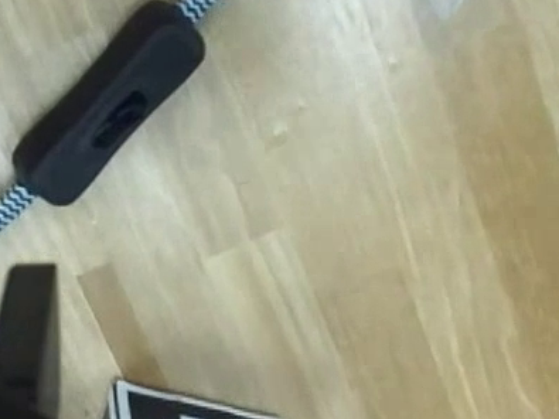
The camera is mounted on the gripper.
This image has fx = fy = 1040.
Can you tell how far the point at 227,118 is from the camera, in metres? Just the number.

0.281

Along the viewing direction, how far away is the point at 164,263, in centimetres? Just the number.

29.3

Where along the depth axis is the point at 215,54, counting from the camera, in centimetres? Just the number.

27.3

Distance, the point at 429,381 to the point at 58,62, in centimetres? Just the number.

14.7

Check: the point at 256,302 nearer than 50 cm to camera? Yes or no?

yes

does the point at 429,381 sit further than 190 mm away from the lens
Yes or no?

yes

